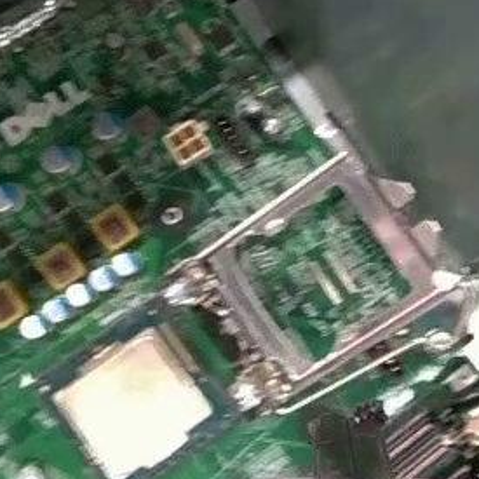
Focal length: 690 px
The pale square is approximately 3.4 centimeters in width.
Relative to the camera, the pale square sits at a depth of 19.2 centimeters.
